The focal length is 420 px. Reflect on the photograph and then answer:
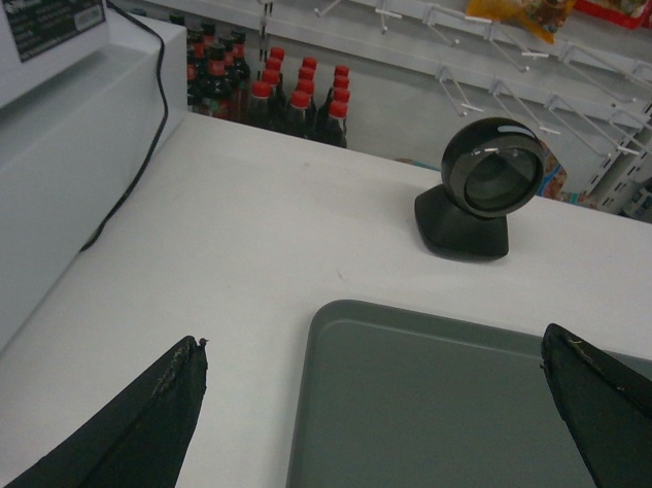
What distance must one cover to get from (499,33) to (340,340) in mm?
827

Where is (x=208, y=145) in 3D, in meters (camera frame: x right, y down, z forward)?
(-0.140, -0.117, 0.499)

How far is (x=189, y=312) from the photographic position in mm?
317

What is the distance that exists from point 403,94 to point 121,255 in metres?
0.816

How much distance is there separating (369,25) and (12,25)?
788mm

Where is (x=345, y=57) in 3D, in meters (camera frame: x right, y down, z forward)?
(0.043, -0.421, 0.937)

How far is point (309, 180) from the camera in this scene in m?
0.486

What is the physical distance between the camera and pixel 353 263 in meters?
0.396

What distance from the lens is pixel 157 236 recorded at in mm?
370

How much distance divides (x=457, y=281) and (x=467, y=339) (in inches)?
3.11

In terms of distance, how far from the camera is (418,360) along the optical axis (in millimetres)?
320

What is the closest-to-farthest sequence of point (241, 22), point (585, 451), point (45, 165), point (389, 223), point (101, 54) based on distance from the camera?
1. point (585, 451)
2. point (45, 165)
3. point (101, 54)
4. point (389, 223)
5. point (241, 22)

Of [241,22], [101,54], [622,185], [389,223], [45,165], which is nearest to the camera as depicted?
[45,165]

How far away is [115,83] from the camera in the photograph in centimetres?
32.7

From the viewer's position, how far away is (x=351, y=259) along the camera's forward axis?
398 mm

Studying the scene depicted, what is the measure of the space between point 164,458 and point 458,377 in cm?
27.8

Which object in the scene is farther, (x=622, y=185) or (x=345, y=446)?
(x=622, y=185)

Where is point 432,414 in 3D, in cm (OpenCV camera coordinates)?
(7.5, 12.1, 28.9)

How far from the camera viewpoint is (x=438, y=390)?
0.999 ft

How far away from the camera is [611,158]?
1.046m

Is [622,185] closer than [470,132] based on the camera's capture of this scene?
No

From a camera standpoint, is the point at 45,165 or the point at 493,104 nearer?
the point at 45,165

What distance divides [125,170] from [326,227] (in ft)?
0.633
